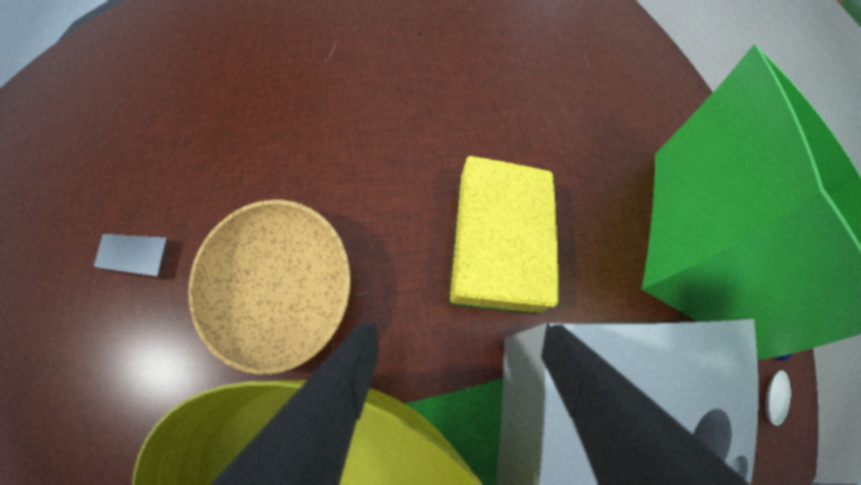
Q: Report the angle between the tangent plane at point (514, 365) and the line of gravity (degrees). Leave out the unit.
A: 0
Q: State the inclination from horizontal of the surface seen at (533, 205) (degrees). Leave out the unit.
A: 0
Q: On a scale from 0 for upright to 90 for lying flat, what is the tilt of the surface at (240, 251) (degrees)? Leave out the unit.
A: 58
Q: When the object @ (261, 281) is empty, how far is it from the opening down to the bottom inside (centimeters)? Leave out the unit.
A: 2.5
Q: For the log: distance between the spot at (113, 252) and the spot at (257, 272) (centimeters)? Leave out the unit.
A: 14.7
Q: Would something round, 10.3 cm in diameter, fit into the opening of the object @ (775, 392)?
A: no
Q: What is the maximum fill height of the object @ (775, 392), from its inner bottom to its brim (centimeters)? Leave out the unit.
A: 0.7
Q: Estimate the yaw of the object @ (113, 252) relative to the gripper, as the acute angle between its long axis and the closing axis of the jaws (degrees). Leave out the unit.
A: 1
